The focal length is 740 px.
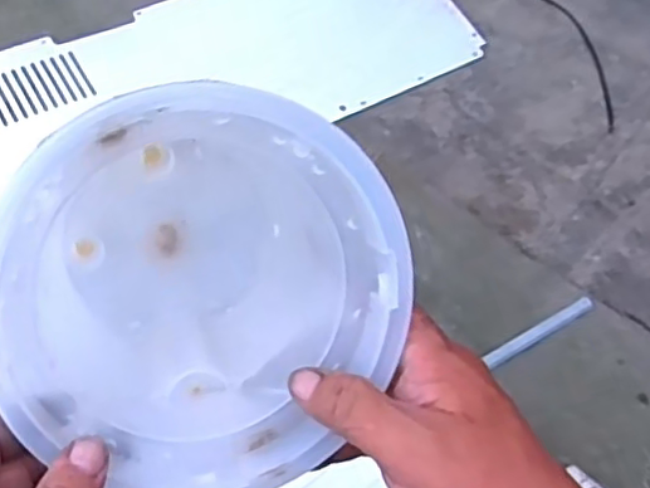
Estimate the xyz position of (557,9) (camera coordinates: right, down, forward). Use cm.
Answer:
(31.5, -33.1, 113.4)

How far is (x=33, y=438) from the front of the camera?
0.920 feet

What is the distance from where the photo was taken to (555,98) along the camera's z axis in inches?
41.95

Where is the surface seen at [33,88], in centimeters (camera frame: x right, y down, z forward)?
(-37.4, -20.0, 89.6)

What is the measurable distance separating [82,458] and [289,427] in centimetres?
9.5

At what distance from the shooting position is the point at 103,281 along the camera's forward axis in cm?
38.8

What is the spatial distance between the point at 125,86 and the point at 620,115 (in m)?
0.67

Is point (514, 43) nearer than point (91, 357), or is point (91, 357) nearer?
point (91, 357)

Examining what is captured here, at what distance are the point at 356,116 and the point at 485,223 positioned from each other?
21.9cm

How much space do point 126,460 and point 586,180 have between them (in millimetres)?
843

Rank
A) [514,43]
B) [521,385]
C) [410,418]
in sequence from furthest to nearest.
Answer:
[514,43]
[521,385]
[410,418]

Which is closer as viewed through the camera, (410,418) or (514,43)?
(410,418)

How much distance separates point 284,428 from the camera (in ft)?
1.10

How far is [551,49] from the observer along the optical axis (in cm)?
110.3

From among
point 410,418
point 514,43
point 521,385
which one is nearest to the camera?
point 410,418

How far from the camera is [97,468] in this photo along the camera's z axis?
28.1 centimetres

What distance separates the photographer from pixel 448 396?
0.30 m

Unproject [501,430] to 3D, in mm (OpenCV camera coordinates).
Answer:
(63, 70, 297)

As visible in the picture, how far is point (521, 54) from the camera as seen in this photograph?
1.10m

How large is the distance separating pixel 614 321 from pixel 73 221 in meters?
0.74

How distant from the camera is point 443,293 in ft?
2.94

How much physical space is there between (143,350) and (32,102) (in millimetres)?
611
